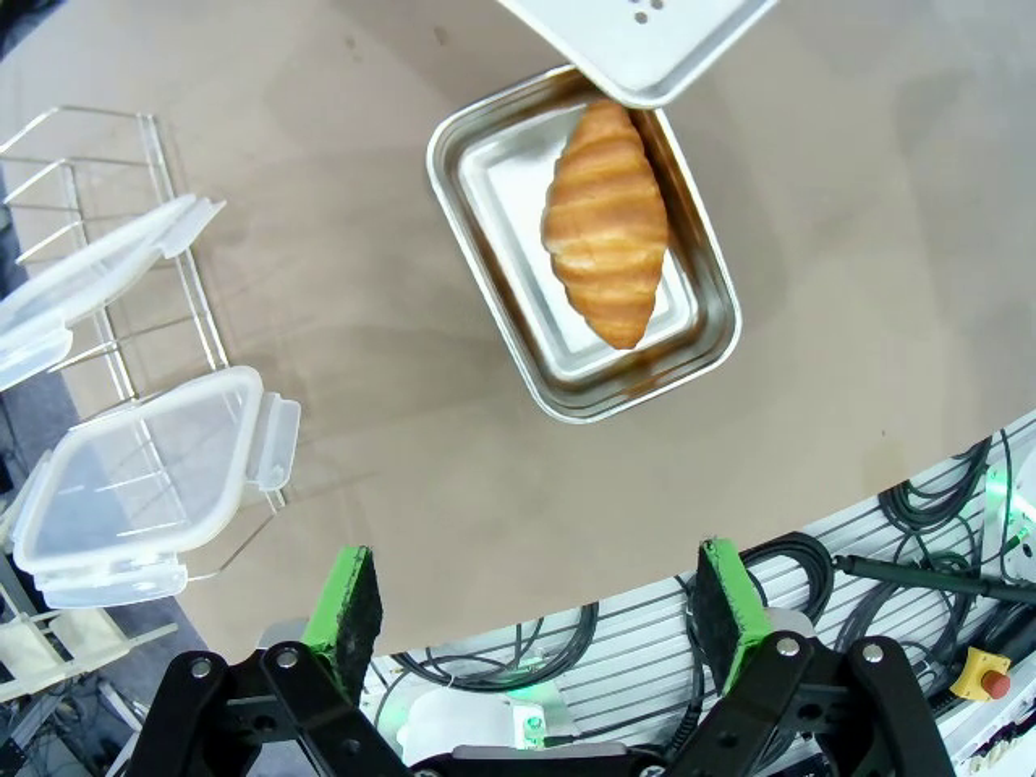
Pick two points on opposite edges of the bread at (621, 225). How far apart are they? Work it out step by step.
Real span: about 7.0 cm
Edges: (544, 212), (667, 234)
Apparent span = sqrt((667 - 544)^2 + (234 - 212)^2) = 125 px
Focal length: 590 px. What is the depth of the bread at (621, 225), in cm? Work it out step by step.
Depth = focal length * real span / apparent span = 590 * 7.0 / 125 = 33.0 cm
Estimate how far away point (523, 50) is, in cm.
32.1
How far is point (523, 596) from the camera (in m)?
0.43
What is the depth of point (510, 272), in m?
0.35
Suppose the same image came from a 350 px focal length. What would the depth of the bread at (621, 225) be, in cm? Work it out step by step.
Depth = focal length * real span / apparent span = 350 * 7.0 / 125 = 19.6 cm
